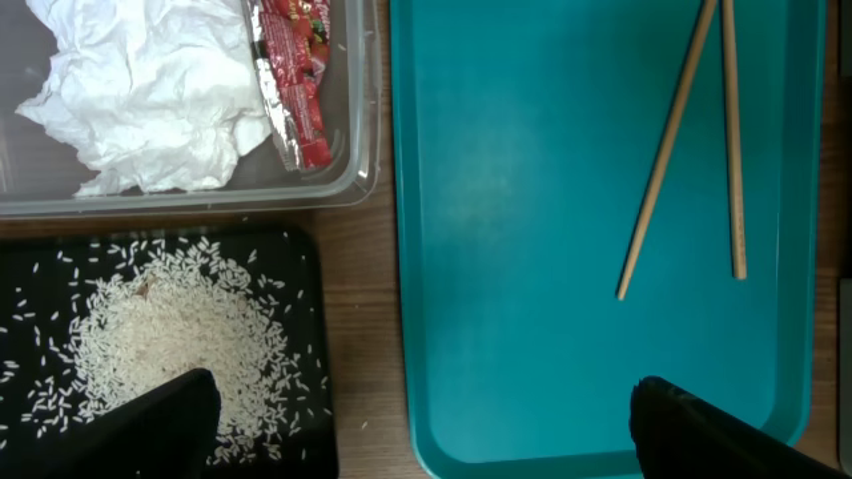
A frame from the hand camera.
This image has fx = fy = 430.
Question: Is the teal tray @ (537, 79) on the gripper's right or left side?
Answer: The answer is right.

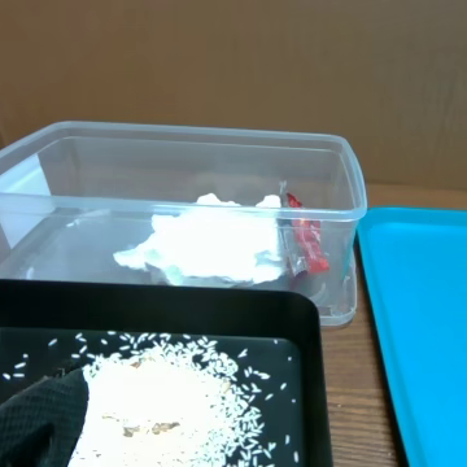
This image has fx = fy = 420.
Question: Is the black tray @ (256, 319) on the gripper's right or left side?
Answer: The answer is left.

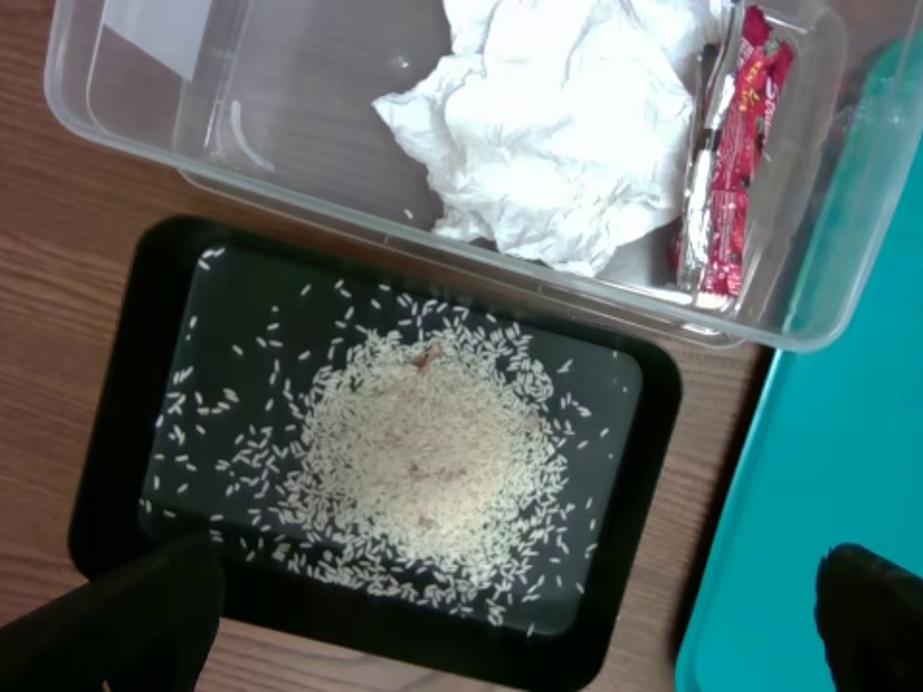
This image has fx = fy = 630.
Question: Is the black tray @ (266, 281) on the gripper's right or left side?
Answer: The answer is left.

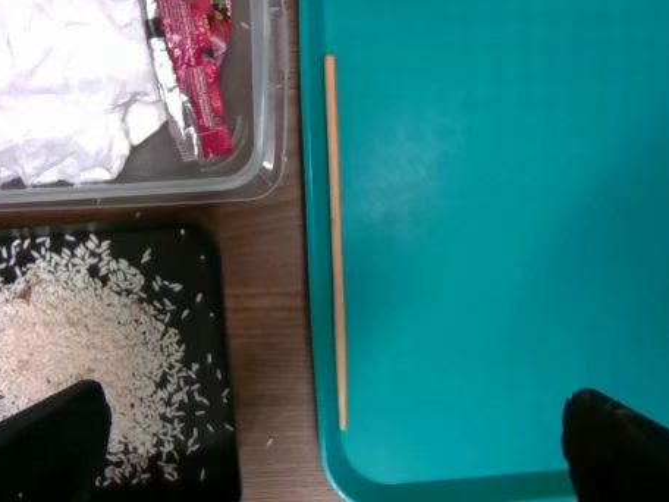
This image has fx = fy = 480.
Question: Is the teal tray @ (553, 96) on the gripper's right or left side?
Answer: The answer is right.

